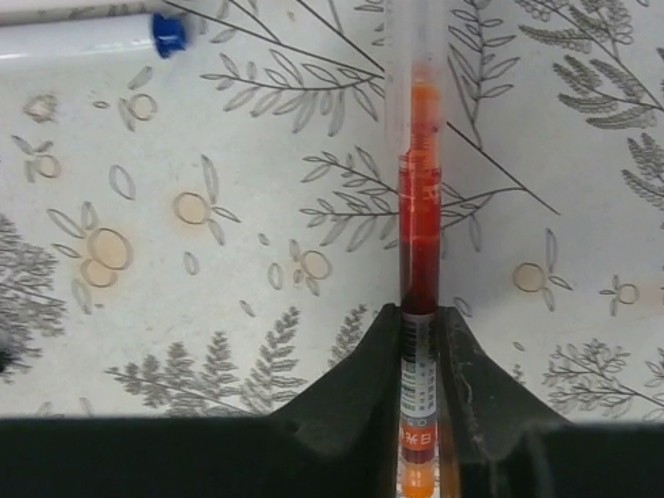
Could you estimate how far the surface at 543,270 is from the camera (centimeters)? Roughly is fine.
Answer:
15 centimeters
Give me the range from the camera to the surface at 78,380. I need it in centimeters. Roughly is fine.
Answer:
17 centimeters
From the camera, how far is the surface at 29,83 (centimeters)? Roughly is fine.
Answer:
15 centimeters
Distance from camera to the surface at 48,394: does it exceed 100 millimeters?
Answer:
Yes
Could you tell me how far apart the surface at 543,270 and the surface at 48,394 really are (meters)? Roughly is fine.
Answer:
0.14 meters
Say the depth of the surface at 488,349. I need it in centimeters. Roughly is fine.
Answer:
16 centimeters
